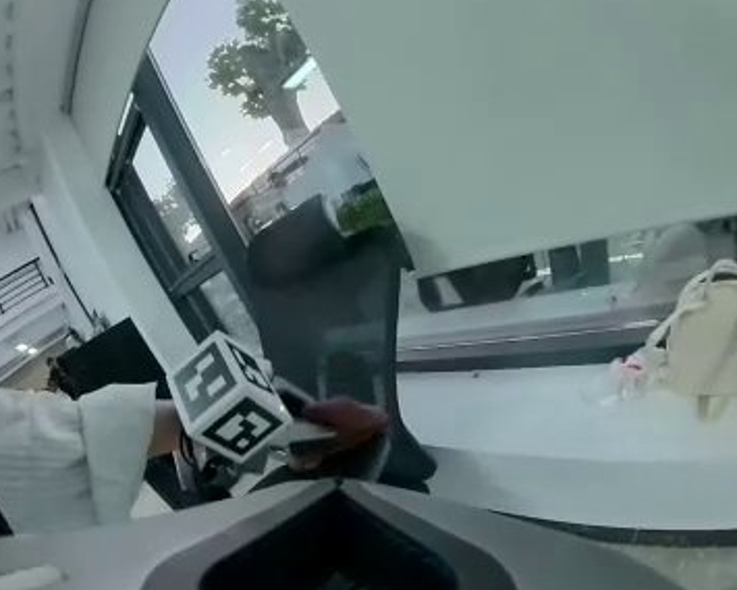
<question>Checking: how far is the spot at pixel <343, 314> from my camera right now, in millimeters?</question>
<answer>Roughly 747 mm</answer>
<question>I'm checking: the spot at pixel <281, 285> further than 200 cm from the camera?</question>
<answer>No</answer>
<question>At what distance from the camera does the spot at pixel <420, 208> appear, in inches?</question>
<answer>Roughly 27.3 in</answer>
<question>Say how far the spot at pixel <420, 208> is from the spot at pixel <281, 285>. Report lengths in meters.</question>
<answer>Roughly 0.428 m</answer>
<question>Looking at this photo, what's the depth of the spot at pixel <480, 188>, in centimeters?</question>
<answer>Roughly 59.9 cm</answer>
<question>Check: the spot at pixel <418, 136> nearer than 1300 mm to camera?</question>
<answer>Yes</answer>
